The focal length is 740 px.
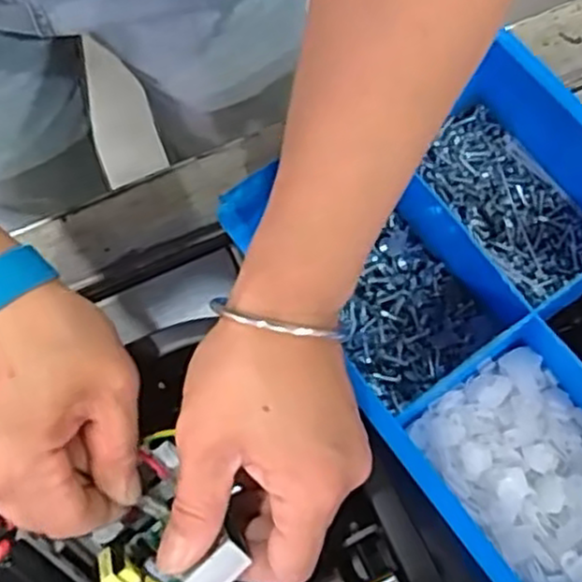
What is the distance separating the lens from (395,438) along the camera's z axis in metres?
0.353

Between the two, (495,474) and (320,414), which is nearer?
(320,414)

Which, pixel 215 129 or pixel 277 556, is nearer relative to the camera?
pixel 277 556

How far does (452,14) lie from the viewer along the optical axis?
0.270 meters

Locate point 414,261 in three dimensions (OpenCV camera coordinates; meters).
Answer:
(0.076, -0.018, 0.447)

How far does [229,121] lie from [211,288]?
208 mm

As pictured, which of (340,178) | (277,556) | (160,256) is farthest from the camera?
(160,256)

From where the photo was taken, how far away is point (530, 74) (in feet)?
1.353

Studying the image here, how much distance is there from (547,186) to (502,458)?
6.82 inches

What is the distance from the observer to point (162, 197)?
49.7cm

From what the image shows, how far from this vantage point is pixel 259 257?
302 millimetres

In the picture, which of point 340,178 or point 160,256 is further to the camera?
point 160,256

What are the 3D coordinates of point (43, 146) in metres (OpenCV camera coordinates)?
(-0.209, -0.124, 0.656)

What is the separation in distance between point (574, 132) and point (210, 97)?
0.298m

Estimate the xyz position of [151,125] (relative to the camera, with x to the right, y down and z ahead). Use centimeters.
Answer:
(-14.0, -16.8, 77.1)

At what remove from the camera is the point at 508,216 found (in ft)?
1.459

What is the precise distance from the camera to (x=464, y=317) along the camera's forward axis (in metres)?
0.429

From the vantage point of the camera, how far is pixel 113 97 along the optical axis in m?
0.714

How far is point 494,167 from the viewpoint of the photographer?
1.510 ft

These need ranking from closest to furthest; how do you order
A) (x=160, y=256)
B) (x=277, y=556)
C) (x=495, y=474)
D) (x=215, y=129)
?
(x=277, y=556)
(x=495, y=474)
(x=160, y=256)
(x=215, y=129)

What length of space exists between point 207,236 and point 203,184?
0.037 m

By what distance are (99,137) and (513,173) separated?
0.447m

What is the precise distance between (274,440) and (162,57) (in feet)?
1.137
